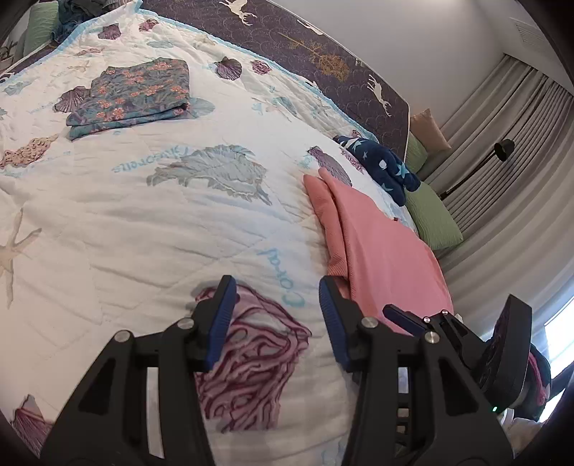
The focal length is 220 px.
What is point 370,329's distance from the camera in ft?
0.24

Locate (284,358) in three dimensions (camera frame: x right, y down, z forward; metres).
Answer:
(0.005, 0.089, 0.130)

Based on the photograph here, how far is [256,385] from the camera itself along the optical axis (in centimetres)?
10.9

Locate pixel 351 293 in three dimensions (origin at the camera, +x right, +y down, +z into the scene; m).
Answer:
(0.070, 0.063, 0.194)

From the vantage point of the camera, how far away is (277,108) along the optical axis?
474mm

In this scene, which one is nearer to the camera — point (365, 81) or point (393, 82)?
point (365, 81)

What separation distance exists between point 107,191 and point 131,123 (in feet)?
0.50

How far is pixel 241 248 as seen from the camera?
17.0 cm

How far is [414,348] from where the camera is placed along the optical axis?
0.209ft

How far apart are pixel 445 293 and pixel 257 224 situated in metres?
0.43

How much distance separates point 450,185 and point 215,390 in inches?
70.25

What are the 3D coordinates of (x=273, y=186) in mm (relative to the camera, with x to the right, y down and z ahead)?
(-4, -45, 244)

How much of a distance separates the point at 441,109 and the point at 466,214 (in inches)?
35.40

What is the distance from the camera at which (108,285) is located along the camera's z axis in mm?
107

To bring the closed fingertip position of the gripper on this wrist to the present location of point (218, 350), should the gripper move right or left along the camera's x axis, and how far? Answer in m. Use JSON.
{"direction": "left", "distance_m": 0.023}

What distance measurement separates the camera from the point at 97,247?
0.12 metres

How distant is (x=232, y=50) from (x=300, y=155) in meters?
0.67

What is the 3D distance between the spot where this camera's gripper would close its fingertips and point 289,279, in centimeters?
4.7

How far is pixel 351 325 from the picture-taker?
0.08 meters

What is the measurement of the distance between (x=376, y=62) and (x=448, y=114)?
83.5 centimetres

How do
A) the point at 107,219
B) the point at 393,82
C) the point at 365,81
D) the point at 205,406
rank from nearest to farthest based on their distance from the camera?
the point at 205,406 → the point at 107,219 → the point at 365,81 → the point at 393,82

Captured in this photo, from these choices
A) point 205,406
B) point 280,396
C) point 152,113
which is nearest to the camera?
point 205,406

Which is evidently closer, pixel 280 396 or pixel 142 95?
pixel 280 396

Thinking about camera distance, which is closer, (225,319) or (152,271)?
(225,319)

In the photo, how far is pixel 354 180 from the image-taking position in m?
0.45

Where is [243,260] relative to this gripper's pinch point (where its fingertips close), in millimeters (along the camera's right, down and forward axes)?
(-25, -10, 34)

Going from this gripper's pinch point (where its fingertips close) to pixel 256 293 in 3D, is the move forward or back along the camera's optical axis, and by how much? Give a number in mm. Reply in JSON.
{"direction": "forward", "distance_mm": 21}
